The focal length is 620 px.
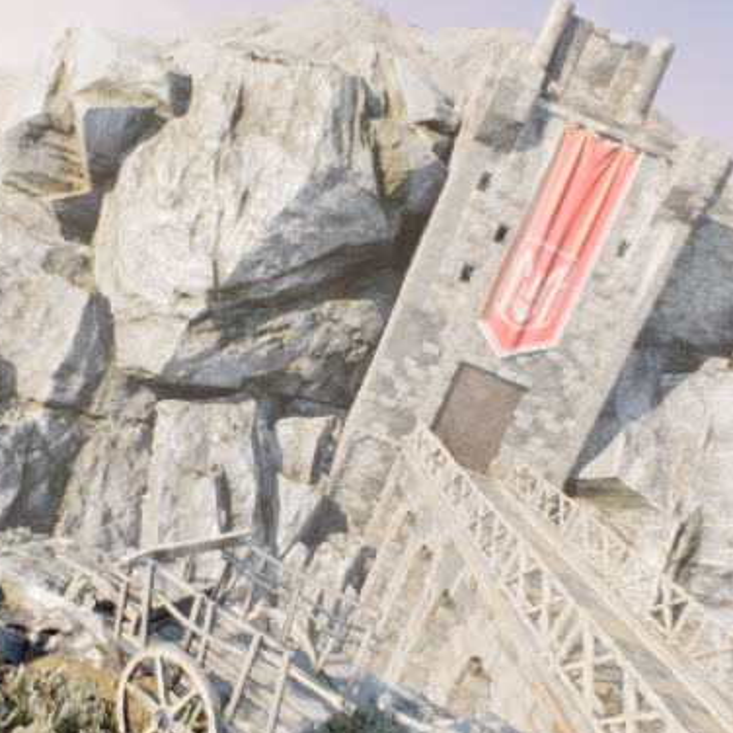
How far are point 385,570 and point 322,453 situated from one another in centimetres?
594

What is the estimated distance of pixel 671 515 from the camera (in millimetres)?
26176

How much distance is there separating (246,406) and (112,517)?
22.6 ft

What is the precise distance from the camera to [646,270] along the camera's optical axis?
2614cm

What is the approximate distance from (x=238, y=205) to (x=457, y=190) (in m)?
8.44

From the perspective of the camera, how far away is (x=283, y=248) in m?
24.5

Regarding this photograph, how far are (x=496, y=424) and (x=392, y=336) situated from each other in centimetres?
566

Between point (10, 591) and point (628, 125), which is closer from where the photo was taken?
point (10, 591)

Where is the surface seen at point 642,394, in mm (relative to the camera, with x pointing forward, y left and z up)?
(28563, -11564, -1308)

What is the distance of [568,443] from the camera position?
26711 mm

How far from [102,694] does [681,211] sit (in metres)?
26.3

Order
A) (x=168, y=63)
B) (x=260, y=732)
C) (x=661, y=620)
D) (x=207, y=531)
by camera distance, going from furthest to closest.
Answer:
(x=168, y=63) > (x=661, y=620) > (x=207, y=531) > (x=260, y=732)

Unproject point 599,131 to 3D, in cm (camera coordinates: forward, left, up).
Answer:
(2522, -845, 867)

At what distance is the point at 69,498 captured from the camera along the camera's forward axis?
21.7 metres

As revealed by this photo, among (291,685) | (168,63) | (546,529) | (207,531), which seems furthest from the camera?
(168,63)

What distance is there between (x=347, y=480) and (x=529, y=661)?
15.5 m

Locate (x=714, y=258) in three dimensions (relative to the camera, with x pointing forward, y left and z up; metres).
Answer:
(29.46, -14.67, 4.54)

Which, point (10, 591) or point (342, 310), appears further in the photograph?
point (342, 310)

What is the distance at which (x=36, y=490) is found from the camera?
2093 centimetres

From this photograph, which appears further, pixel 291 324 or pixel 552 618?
pixel 291 324

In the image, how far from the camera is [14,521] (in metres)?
20.2

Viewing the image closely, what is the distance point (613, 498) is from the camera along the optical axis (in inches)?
1062

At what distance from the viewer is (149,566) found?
5.38m
